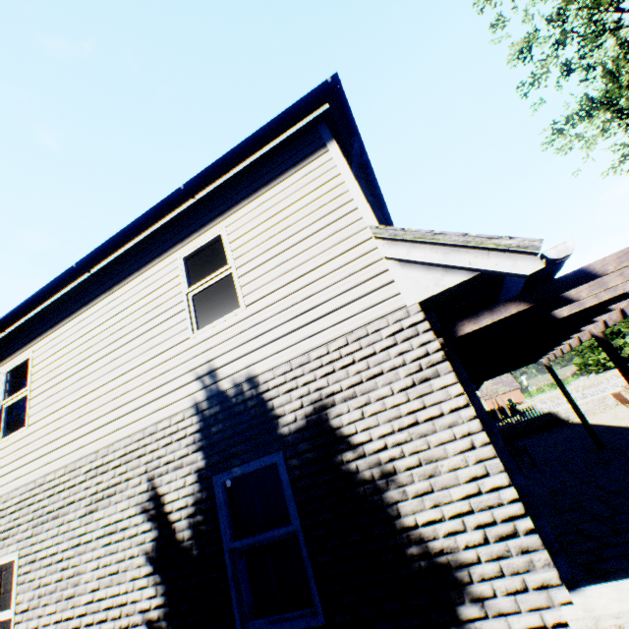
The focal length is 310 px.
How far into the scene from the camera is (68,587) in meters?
4.40

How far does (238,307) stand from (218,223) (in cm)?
385

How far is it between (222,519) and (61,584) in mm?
2980

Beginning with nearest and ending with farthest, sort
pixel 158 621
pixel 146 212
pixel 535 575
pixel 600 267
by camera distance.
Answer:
1. pixel 535 575
2. pixel 600 267
3. pixel 158 621
4. pixel 146 212

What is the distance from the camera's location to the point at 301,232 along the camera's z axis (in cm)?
440

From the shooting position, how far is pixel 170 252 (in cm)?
548

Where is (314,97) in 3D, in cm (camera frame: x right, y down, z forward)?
(1, -307, 445)

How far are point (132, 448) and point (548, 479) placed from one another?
33.9 feet

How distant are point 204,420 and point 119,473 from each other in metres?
1.68

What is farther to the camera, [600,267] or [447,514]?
[600,267]

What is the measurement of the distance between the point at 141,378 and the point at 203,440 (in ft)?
5.36

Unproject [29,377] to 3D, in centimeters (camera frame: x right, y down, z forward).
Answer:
(-562, 125, 621)

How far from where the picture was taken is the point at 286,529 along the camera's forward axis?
3.38 m

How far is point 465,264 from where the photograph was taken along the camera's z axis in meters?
3.26

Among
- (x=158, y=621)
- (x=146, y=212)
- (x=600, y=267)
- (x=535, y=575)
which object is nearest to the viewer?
(x=535, y=575)

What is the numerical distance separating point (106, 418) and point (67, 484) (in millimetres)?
1189

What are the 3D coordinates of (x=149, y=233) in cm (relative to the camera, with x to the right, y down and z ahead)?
(-294, -145, 562)

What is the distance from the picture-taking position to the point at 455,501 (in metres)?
2.84

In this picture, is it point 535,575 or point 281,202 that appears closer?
point 535,575

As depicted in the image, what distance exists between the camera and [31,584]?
4.70 meters

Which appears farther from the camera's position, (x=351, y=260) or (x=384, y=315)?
(x=351, y=260)

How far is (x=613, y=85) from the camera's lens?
532 inches

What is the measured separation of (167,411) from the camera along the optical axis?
452 centimetres
